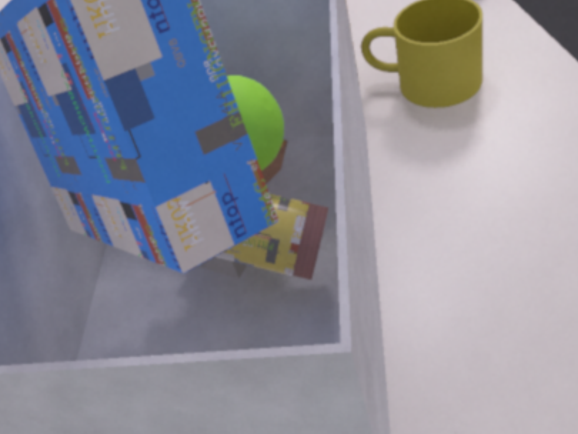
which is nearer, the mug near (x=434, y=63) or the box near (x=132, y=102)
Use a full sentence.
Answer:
Between the mug near (x=434, y=63) and the box near (x=132, y=102), the lens is nearest to the box.
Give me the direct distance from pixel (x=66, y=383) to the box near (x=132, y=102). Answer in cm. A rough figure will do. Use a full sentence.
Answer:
The straight-line distance between pixel (x=66, y=383) and the box near (x=132, y=102) is 13 centimetres.
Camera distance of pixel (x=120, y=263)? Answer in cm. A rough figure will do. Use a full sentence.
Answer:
The distance between the lens and pixel (x=120, y=263) is 63 centimetres.
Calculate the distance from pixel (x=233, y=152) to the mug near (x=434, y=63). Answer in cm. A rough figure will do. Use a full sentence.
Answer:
The estimated distance from the mug near (x=434, y=63) to pixel (x=233, y=152) is 36 centimetres.
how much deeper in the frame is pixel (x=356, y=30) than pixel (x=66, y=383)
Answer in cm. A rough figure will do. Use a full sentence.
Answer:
The additional distance from the camera to pixel (x=356, y=30), beyond pixel (x=66, y=383), is 50 centimetres.
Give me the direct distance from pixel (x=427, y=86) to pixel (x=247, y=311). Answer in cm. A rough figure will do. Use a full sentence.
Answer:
A string stretched from pixel (x=427, y=86) to pixel (x=247, y=311) would measure 29 centimetres.
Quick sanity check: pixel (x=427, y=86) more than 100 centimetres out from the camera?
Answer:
no
